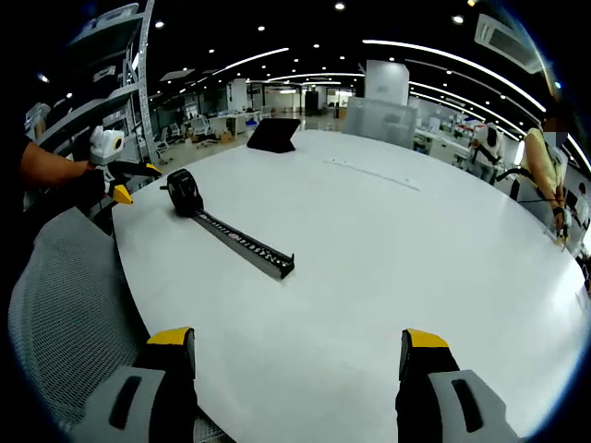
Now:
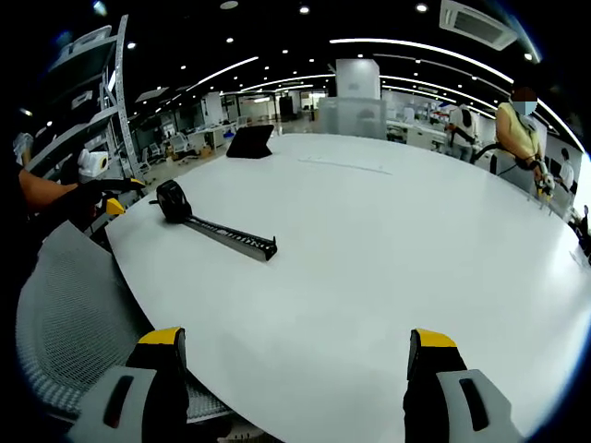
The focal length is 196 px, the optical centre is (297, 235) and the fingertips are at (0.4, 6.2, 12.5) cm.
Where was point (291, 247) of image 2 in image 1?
[308, 265]
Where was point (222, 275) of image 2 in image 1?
[229, 288]
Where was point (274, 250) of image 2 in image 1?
[291, 268]
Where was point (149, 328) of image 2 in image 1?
[143, 331]
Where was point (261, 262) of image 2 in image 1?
[276, 280]
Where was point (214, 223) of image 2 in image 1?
[227, 225]
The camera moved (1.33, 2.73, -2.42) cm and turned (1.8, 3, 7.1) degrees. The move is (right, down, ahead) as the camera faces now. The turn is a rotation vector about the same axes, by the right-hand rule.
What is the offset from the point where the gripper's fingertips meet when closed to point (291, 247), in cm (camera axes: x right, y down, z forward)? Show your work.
Match in image 1: (308, 265)
Lens distortion: small
Without the rotation = (308, 265) rotated by (-1.8, -3, -7.1) degrees = (302, 270)
Shift in y = 270 − 247 = 23 px
Pixels from centre = 270 − 235 = 35 px
Depth = (focal length × move down − pixels from centre × move ahead) ÷ shift = (196 × 2.73 − 35 × (-2.42)) ÷ 23 = (535.08 − (-84.7)) ÷ 23 = 619.78 ÷ 23 = 26.9 cm
Right of the camera = (x − centre x) × depth ÷ focal length = (291 − 297) × 26.9 ÷ 196 = -0.8 cm
Down from the camera = (y − centre y) × depth ÷ focal length = (247 − 235) × 26.9 ÷ 196 = 1.6 cm
From the fingertips = (right, down, depth) − fingertips = (-0.8, 1.6, 26.9) − (0.4, 6.2, 12.5) = (-1.2, -4.6, 14.4) cm
Between the fingers? no
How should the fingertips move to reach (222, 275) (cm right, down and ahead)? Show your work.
Match in image 1: (229, 288)
Lens distortion: small
Without the rotation = (229, 288) rotated by (-1.8, -3, -7.1) degrees = (224, 305)
Shift in y = 305 − 275 = 30 px
Pixels from centre = 305 − 235 = 70 px
Depth = (focal length × move down − pixels from centre × move ahead) ÷ shift = (196 × 2.73 − 70 × (-2.42)) ÷ 30 = (535.08 − (-169.4)) ÷ 30 = 704.48 ÷ 30 = 23.5 cm
Right of the camera ≈ -9.6 cm
Down from the camera ≈ 5.1 cm
From the fingertips = (right, down, depth) − fingertips = (-9.6, 5.1, 23.5) − (0.4, 6.2, 12.5) = (-10.0, -1.1, 11.0) cm
Between the fingers? no
